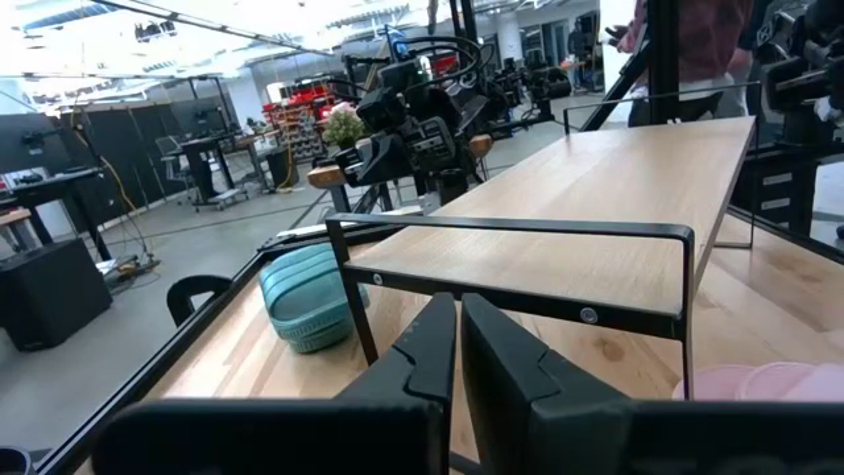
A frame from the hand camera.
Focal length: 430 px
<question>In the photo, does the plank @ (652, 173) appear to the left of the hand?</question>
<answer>no</answer>
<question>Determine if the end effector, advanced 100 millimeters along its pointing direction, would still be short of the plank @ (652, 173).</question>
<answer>yes</answer>
